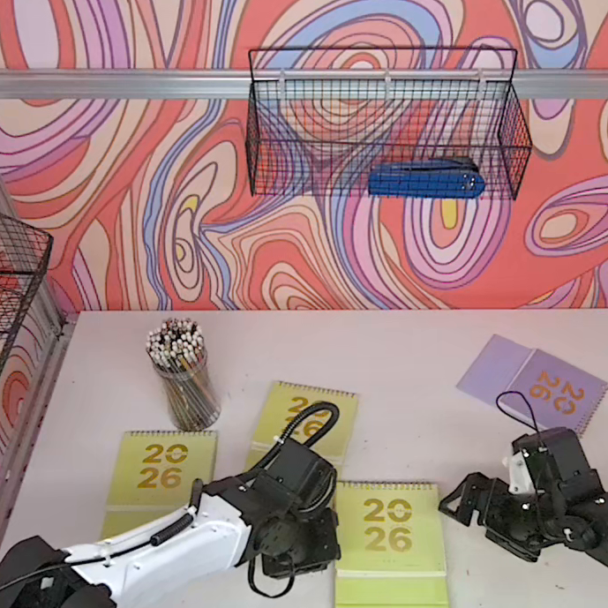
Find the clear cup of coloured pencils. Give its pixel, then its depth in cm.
(177, 348), 92.7 cm
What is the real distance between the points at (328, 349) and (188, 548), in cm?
73.7
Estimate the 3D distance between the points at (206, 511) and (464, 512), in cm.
34.8
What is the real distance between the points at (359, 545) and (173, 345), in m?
0.39
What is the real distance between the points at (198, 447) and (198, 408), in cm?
6.4
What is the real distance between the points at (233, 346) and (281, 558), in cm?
59.2
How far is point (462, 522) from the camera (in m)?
0.81
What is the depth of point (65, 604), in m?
0.48
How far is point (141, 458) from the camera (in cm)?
101.1
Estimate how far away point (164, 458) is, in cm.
101.3
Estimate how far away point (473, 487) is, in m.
0.81
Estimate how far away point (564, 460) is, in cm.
70.6
